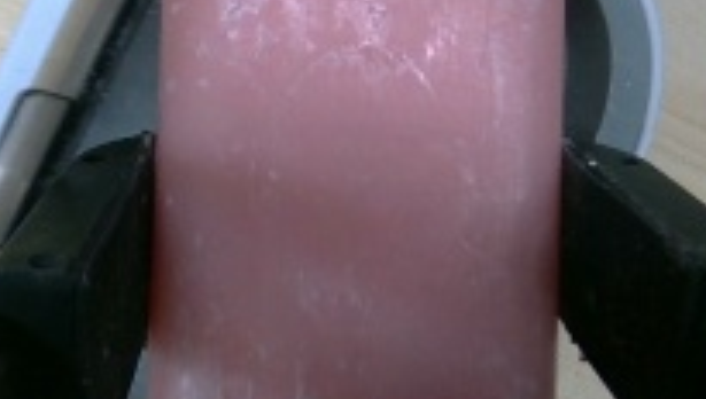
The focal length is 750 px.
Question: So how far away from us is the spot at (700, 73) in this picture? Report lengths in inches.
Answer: 6.3 in.

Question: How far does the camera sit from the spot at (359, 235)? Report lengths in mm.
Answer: 84 mm.

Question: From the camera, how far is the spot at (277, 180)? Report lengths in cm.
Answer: 8.3 cm.

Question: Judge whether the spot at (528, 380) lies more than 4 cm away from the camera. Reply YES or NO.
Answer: YES.

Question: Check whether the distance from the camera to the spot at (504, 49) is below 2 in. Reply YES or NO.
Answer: NO.

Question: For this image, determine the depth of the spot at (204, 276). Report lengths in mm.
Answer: 84 mm.

